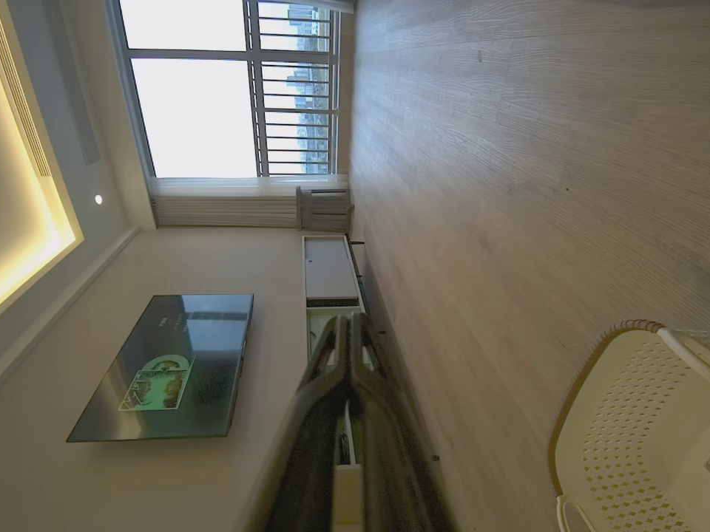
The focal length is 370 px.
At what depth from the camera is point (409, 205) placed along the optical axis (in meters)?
1.77

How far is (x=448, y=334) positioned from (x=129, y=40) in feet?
14.64

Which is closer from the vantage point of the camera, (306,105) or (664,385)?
(664,385)

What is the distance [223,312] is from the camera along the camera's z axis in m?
2.51

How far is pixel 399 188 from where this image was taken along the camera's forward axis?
192.6 cm

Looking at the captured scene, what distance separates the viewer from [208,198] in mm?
3886

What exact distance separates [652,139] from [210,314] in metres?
2.48

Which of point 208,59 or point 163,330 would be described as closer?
point 163,330

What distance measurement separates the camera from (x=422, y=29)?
57.90 inches

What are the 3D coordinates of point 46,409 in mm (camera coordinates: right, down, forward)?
(-1681, 785, 1924)

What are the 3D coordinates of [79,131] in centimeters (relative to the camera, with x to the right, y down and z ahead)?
(-266.9, -130.1, 345.2)

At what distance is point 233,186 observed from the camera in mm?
3959

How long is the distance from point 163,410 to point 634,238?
6.634ft

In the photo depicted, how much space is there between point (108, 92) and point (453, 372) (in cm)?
420.1

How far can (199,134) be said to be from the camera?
4117mm

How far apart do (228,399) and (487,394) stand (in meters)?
1.37

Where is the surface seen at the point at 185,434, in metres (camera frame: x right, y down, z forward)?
(-0.799, 0.799, 1.709)

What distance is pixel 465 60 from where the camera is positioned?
1.10 m

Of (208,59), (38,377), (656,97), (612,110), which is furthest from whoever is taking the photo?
(208,59)

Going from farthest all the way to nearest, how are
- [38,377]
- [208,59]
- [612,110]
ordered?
1. [208,59]
2. [38,377]
3. [612,110]

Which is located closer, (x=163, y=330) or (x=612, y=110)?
(x=612, y=110)

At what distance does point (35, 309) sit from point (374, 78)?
2.99m

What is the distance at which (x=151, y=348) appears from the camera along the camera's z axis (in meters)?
2.19
